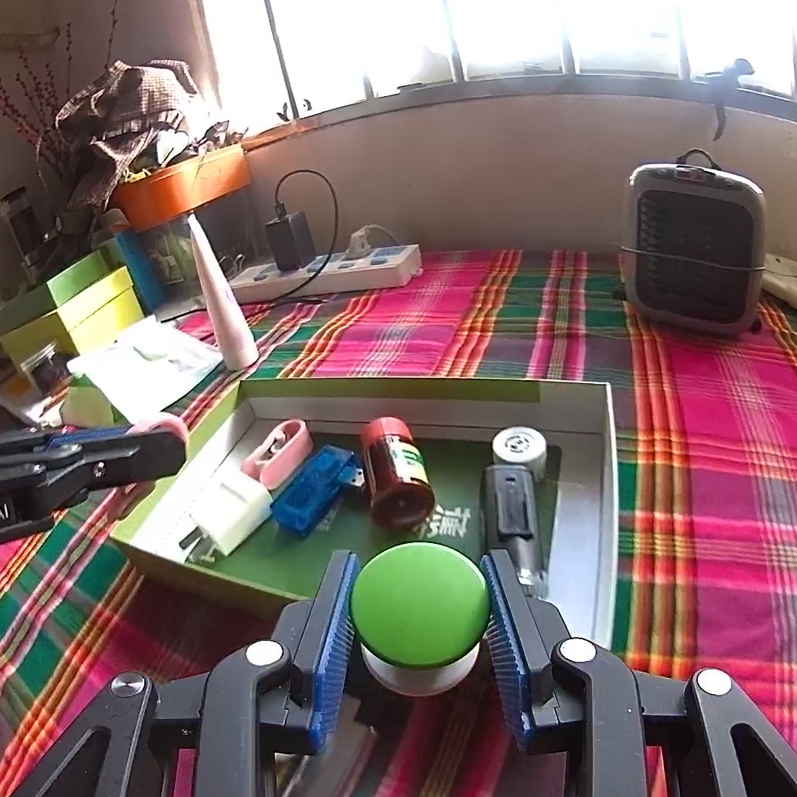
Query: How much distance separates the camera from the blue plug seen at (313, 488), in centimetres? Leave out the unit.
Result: 23.7
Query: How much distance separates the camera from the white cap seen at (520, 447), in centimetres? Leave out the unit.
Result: 22.5
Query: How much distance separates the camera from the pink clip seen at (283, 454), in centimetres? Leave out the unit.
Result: 26.2
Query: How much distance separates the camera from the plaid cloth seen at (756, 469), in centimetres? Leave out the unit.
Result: 20.6
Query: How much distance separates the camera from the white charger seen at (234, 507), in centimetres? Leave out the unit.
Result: 22.7
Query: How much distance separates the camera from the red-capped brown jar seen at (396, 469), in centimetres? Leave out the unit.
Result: 21.2
